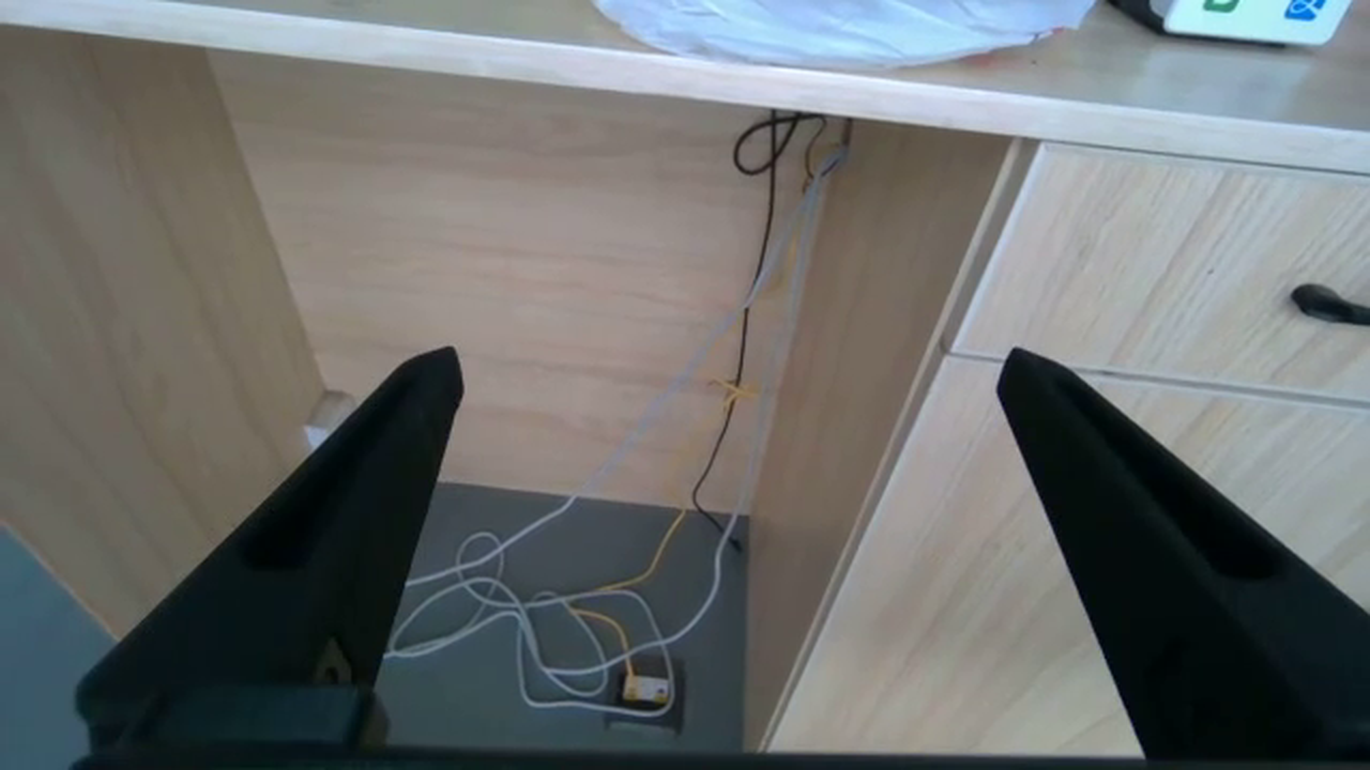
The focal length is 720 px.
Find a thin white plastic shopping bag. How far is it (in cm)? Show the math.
Pixel: (801, 33)
Opposite edges: (632, 34), (1041, 34)
Span in the image = 1041 - 632 = 409 px
Physical span ≈ 18.2 cm
Distance from the camera = focal length × physical span / span in the image = 720 × 18.2 / 409 = 32.0 cm
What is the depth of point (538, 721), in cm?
101.7
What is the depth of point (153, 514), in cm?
82.4
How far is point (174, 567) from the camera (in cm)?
87.1
